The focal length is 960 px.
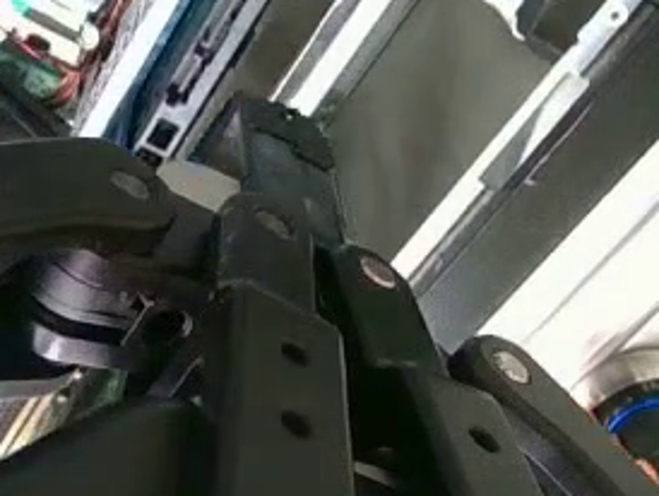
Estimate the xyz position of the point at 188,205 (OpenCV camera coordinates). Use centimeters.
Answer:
(-1.8, -0.5, 11.9)

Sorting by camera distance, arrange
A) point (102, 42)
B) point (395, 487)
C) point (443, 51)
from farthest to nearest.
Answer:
point (443, 51) → point (102, 42) → point (395, 487)

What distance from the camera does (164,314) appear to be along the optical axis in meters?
0.109

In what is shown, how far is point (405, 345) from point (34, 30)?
9.79 inches

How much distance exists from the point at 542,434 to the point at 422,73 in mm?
227

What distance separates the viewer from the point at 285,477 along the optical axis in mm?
76

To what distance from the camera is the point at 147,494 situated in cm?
7.6

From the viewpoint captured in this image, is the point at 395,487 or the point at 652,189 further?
the point at 652,189

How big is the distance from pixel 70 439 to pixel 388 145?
0.851 feet

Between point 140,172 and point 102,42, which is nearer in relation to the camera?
point 140,172

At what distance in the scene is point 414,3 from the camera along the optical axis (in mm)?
363

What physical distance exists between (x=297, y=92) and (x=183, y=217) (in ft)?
0.356

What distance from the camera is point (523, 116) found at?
0.214m

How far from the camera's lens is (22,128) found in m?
0.300

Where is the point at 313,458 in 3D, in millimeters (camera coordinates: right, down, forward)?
(-1, 17, 81)

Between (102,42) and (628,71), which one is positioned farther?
(102,42)

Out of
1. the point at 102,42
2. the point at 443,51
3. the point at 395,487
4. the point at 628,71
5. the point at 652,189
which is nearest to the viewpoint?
the point at 395,487

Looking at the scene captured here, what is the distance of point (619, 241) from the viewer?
45.1cm

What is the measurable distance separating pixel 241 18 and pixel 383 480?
13.6 centimetres

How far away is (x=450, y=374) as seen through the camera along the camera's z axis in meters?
0.124

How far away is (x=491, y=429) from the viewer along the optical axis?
101 millimetres

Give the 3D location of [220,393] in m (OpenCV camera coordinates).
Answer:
(-0.010, 0.013, 0.083)
